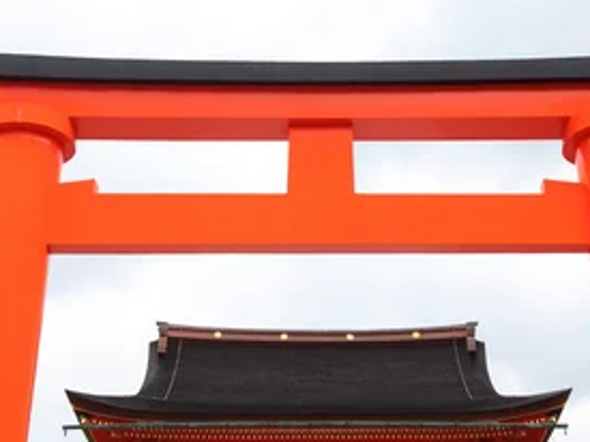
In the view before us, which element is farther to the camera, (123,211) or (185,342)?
(185,342)

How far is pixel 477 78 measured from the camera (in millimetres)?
5915

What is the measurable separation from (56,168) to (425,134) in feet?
7.73

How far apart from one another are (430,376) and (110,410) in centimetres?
703

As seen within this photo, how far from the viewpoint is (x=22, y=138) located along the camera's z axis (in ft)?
19.0

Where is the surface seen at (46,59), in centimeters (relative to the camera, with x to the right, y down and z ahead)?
(-156, -102, 599)

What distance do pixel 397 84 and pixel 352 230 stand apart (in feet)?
3.42

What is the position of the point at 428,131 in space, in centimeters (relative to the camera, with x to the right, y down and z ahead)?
(86, -58, 608)

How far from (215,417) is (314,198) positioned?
1100cm

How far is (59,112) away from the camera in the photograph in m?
5.91

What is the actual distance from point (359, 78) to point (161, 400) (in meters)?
12.2

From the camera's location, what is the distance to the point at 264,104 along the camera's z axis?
19.7 feet

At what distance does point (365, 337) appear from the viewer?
21048mm

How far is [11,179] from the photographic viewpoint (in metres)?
5.61

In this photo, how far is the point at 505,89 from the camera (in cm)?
597

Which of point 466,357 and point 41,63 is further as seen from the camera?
point 466,357

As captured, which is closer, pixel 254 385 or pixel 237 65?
pixel 237 65

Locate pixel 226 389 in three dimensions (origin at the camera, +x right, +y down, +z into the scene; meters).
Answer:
(-1.41, 3.46, 19.19)

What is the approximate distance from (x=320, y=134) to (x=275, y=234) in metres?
0.82

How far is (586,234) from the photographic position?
5563mm

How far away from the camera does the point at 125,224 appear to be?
5644 millimetres
